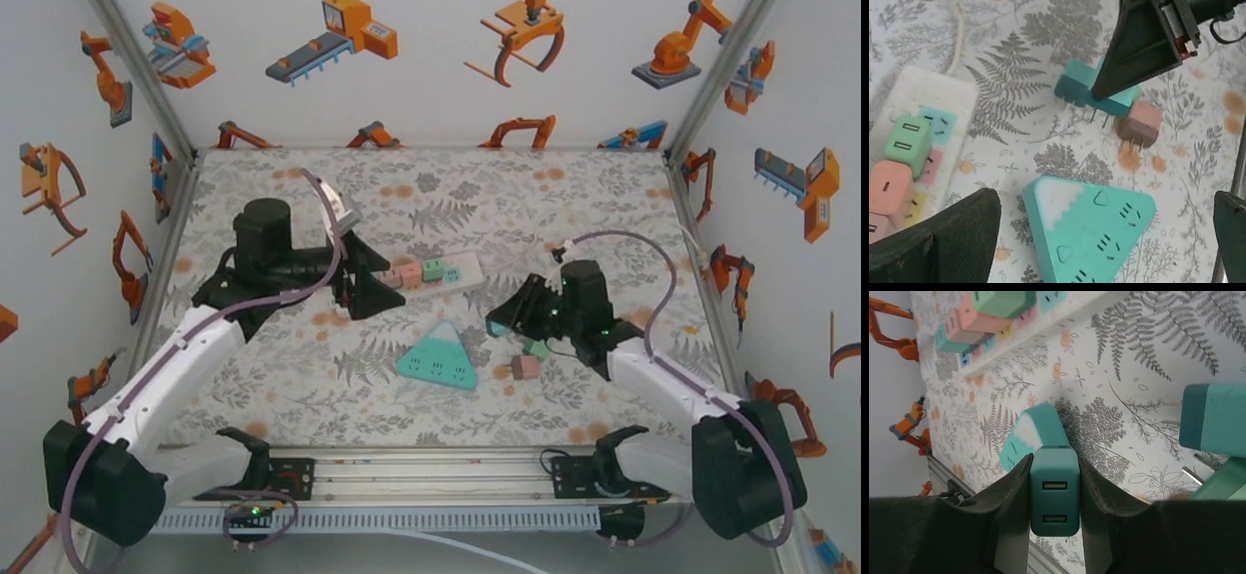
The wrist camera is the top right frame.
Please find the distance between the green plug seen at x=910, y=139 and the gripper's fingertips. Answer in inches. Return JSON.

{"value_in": 9.0}

